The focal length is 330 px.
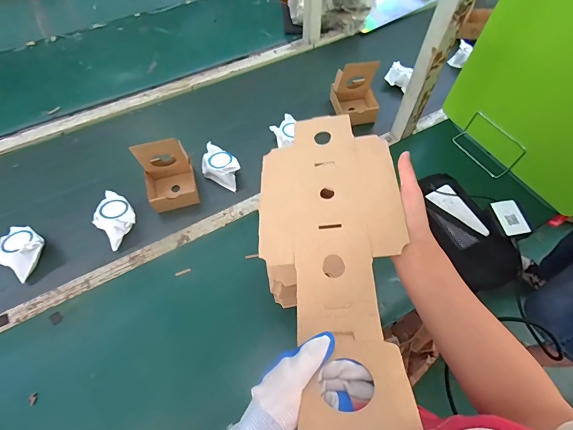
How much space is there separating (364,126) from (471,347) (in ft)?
2.196

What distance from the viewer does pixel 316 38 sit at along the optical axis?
1.034 metres

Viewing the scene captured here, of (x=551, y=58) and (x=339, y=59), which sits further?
(x=339, y=59)

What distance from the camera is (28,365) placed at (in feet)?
1.950

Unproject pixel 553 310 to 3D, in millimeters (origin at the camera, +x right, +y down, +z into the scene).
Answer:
(809, 288, 948)

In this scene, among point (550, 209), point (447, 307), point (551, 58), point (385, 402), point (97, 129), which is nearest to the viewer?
point (385, 402)

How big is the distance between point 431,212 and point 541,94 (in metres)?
0.312

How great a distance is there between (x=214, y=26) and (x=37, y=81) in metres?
0.541

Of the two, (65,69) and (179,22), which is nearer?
(65,69)

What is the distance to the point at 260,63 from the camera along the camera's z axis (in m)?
1.015

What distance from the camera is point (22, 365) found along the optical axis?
594 mm

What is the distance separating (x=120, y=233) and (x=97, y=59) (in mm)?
608

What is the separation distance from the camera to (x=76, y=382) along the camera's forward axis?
587 mm

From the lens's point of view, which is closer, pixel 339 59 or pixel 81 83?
pixel 81 83

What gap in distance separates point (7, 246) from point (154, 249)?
0.879ft

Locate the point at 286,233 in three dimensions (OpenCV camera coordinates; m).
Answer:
(0.001, 0.024, 0.433)

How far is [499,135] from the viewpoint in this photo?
0.760m

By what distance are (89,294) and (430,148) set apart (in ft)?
2.786

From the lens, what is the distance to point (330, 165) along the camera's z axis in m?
0.478

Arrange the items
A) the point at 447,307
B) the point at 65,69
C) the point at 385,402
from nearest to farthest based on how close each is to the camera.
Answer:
the point at 385,402, the point at 447,307, the point at 65,69

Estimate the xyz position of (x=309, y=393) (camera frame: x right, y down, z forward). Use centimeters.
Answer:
(2.2, 16.1, 29.6)

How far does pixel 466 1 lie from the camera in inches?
21.67

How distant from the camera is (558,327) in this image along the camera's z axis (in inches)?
37.22
